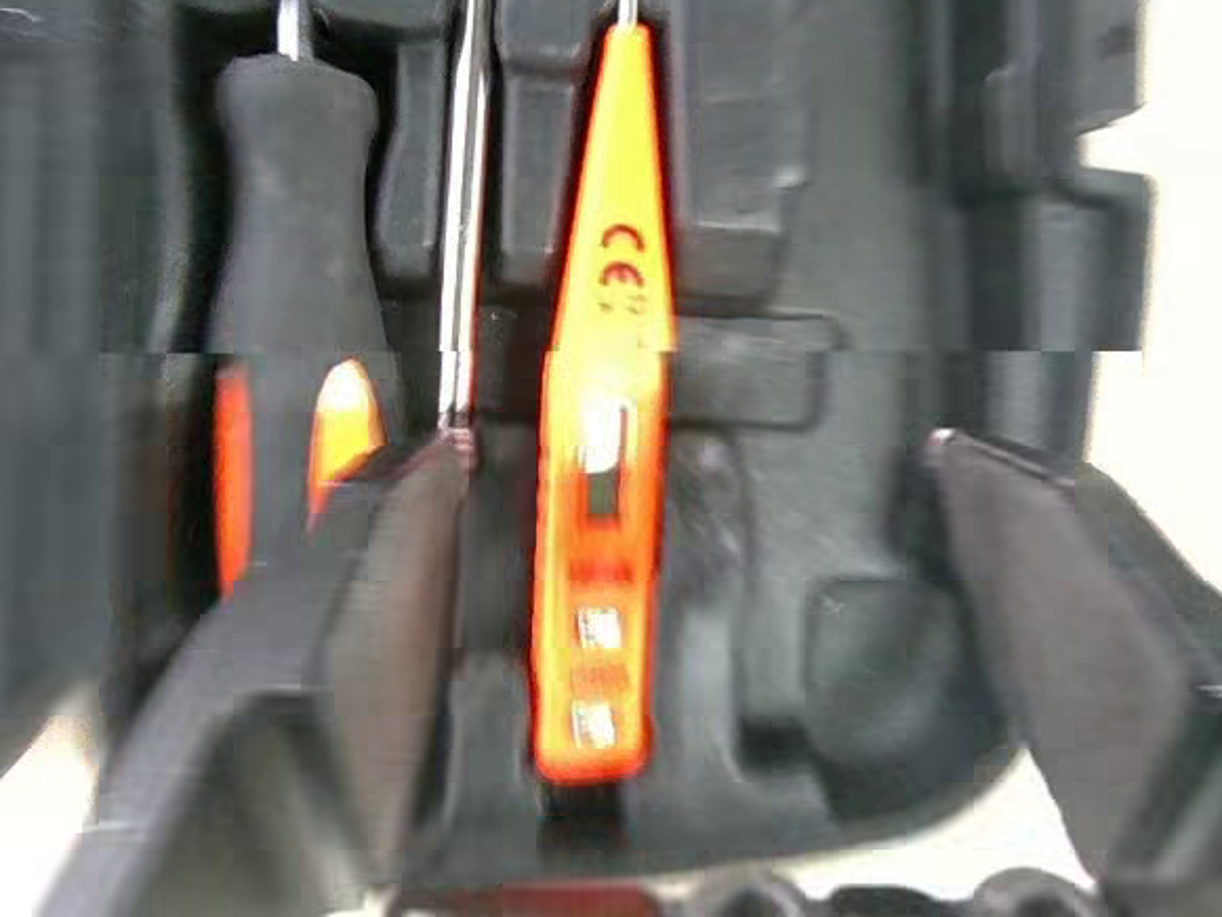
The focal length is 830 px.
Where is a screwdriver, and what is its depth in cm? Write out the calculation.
Pixel: (602, 417)
Opposite edges: (552, 342), (671, 350)
Apparent size = √((671 − 552)² + (350 − 342)²) = 119 px
Physical size ≈ 1.7 cm
Distance from the camera = focal length × physical size / apparent size = 830 × 1.7 / 119 = 11.9 cm
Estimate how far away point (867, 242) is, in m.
0.14
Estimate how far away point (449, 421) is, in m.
0.11
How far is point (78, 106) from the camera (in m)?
0.10
